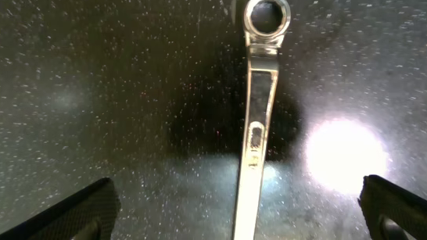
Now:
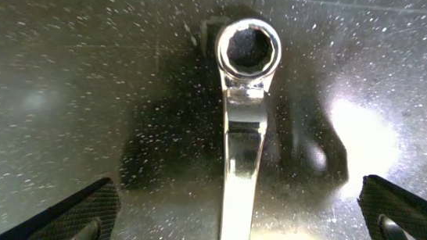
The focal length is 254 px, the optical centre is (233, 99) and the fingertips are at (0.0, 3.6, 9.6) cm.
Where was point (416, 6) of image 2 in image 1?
out of view
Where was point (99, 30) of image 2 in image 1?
[158, 4]
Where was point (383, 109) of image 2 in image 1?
[371, 67]
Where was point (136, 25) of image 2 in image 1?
[185, 0]
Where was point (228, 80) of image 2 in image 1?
[251, 38]
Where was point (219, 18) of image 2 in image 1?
out of view
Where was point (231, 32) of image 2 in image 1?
[255, 2]
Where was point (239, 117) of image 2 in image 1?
[259, 66]
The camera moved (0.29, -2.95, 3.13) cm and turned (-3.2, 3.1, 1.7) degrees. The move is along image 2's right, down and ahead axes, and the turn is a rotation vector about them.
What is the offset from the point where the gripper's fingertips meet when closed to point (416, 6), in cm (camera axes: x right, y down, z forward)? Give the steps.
Same point in image 1: out of view, so can't triangulate
Estimated depth ≈ 9.4 cm
Right of the camera = (x − centre x) × depth / focal length = (416 − 233) × 9.4 / 254 = 6.8 cm
Down from the camera = (y − centre y) × depth / focal length = (6 − 99) × 9.4 / 254 = -3.4 cm
From the fingertips = (right, down, depth) − fingertips = (6.8, -3.4, 9.4) − (0.0, 3.6, 9.6) = (6.8, -7.0, -0.2) cm
Would the fingertips close on that exact spot? no
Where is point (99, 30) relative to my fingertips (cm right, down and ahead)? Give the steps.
Same point in image 1: (158, 4)
Lens distortion: small
Without the rotation = (158, 4) rotated by (3.2, -3.1, -1.7) degrees = (138, -12)
Shift in y = -12 − 30 = -42 px
Pixels from centre = -12 − 99 = -111 px
Depth = (focal length × move down − pixels from centre × move ahead) / shift = (254 × (-2.95) − (-111) × 3.13) / (-42) = (-749.3 − (-347.43)) / (-42) = -401.87 / (-42) = 9.6 cm
Right of the camera = (x − centre x) × depth / focal length = (99 − 233) × 9.6 / 254 = -5.1 cm
Down from the camera = (y − centre y) × depth / focal length = (30 − 99) × 9.6 / 254 = -2.6 cm
From the fingertips = (right, down, depth) − fingertips = (-5.1, -2.6, 9.6) − (0.0, 3.6, 9.6) = (-5.1, -6.2, 0.0) cm
Would the fingertips close on that exact spot? no
